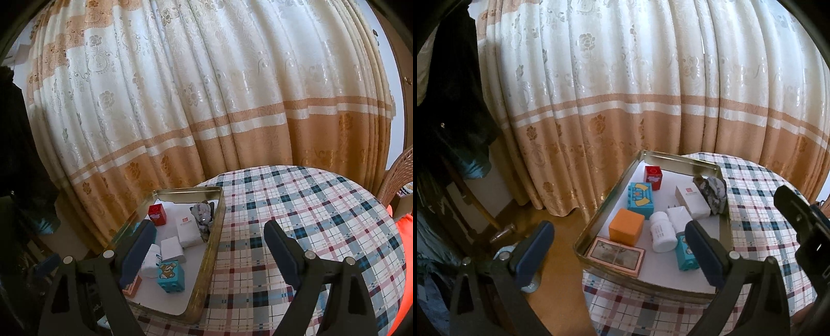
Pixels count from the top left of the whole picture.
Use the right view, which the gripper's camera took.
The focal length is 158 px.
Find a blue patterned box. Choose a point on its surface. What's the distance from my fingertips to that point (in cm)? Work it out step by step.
Where the fingertips would meet: at (618, 217), depth: about 13.1 cm
Blue patterned box: at (640, 198), depth: about 25.5 cm
Ahead = object depth - fingertip depth = 25.5 - 13.1 = 12.4 cm
Right of the fingertips: about 3.5 cm
Down from the fingertips: about 0.1 cm
Straight-line distance = sqrt(ahead^2 + right^2 + down^2) = sqrt(12.4^2 + 3.5^2 + 0.1^2) = 12.9 cm
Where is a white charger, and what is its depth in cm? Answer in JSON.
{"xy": [677, 216], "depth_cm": 23.1}
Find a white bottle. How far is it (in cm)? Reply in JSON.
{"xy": [661, 231], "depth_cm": 19.5}
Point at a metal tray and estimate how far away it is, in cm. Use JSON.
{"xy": [677, 157], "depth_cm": 34.7}
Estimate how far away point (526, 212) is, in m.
1.094
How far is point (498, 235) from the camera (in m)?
0.637
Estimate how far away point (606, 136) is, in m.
0.642
